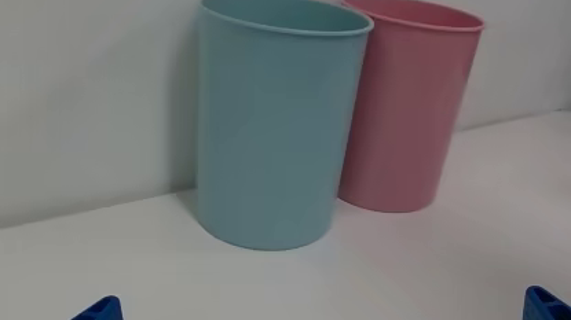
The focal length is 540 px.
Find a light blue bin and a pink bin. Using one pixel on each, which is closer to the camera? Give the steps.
Light blue bin: pixel (268, 124), depth: about 47.5 cm
Pink bin: pixel (406, 113), depth: about 58.3 cm
Compare the depths: 47.5 < 58.3
Answer: light blue bin
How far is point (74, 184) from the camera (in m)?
0.54
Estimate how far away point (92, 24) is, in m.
0.49
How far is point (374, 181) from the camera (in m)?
0.62
